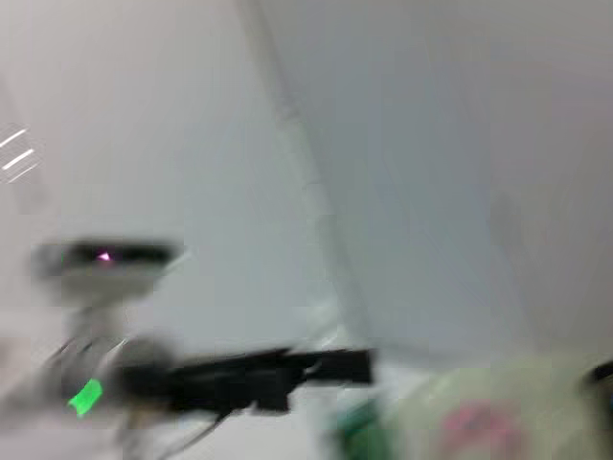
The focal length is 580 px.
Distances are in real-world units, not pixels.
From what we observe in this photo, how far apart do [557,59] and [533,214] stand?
14.1 cm

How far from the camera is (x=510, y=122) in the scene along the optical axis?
53.1 cm

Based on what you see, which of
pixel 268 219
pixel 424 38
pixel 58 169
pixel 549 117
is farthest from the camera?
pixel 268 219

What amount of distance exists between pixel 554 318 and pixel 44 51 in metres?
0.72

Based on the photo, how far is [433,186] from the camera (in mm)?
653

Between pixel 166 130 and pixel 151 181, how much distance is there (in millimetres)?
81

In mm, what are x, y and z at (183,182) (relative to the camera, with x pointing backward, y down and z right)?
(-862, -72, -192)

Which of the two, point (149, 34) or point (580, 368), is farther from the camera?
point (149, 34)

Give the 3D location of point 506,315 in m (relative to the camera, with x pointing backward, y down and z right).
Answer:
(-0.620, 0.090, 0.205)

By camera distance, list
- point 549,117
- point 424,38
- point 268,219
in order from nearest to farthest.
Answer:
1. point 549,117
2. point 424,38
3. point 268,219

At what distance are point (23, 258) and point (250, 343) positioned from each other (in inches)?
13.18

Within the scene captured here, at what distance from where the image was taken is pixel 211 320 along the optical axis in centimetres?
85.9

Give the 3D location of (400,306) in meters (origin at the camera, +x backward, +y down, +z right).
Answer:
(-0.798, 0.103, 0.121)

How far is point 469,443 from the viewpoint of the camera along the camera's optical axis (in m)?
0.47

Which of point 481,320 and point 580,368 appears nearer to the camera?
point 580,368

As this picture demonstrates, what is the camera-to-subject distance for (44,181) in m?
0.78

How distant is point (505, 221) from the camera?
1.887 ft

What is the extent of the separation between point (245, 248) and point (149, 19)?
0.37m

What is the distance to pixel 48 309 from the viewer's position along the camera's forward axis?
0.77 m

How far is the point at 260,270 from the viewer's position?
0.90 metres

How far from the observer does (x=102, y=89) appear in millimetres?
828

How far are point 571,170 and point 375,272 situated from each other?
1.218 ft

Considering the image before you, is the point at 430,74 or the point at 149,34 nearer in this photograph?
the point at 430,74
